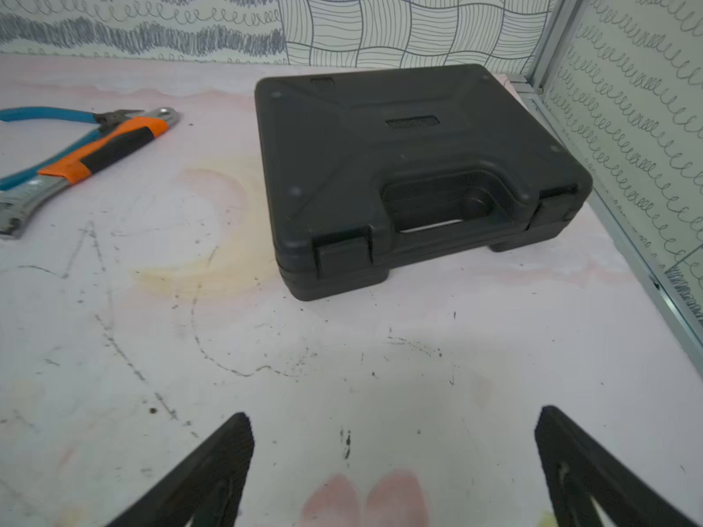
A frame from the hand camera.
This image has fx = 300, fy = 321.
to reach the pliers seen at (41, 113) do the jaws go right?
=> No
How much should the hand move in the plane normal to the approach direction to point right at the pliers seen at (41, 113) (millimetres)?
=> Left 350 millimetres / up 77 millimetres
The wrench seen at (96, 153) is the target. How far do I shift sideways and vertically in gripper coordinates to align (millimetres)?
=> Left 260 millimetres / up 49 millimetres
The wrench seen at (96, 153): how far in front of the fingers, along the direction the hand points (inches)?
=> 8.0 inches
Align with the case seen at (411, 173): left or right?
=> Right
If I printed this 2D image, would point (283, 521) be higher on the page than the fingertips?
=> No
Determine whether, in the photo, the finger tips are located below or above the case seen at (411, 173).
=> Below
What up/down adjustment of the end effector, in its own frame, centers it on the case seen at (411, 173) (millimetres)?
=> Up 46 millimetres
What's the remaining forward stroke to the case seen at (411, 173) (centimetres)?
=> 14.3 centimetres
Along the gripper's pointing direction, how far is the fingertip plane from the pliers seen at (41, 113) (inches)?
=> 10.1 inches
